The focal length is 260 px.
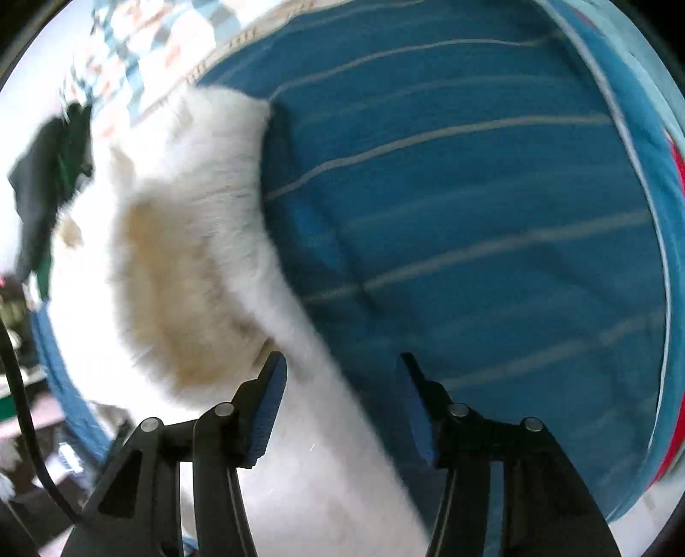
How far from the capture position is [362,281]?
148 mm

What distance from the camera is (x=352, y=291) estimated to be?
0.492 ft

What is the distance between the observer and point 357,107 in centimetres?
13.3

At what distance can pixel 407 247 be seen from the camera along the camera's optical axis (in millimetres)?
139

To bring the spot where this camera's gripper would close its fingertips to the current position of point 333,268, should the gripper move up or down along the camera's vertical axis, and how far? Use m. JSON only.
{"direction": "up", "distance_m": 0.053}

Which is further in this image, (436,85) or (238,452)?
(436,85)

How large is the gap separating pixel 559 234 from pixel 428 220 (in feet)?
0.266

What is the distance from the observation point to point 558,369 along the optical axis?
117mm

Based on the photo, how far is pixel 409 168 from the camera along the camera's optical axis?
132 millimetres

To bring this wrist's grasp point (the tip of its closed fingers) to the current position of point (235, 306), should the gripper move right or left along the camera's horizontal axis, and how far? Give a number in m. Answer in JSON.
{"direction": "left", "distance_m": 0.056}

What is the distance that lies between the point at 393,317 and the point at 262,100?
17.6cm

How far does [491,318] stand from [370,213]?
90 millimetres

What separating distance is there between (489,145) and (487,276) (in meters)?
0.075

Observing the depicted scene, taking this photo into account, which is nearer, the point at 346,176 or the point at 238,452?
the point at 238,452

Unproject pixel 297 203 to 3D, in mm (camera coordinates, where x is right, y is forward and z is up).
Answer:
(-23, 152, 56)

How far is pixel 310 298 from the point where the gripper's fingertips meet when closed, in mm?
48

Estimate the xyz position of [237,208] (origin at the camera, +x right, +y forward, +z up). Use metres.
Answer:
(-0.058, 0.142, 0.052)

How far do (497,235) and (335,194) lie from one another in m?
0.094

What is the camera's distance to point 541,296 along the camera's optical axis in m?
0.118

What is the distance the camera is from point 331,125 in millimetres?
139

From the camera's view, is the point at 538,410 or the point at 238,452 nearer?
the point at 238,452

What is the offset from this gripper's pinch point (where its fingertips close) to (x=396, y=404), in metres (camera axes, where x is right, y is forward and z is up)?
(0.035, 0.021, -0.028)

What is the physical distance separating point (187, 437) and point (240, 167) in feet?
0.477

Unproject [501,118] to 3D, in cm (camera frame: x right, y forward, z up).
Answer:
(9.7, 10.7, 10.5)

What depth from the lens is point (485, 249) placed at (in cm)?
12.5
